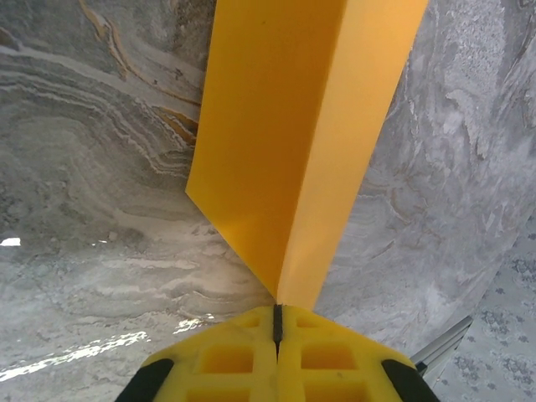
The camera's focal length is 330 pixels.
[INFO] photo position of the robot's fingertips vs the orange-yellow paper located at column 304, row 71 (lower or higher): lower
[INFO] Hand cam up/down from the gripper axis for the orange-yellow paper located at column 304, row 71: up
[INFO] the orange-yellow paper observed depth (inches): 2.7
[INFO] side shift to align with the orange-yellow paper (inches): 0.2 to the right
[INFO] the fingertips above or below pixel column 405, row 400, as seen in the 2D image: above
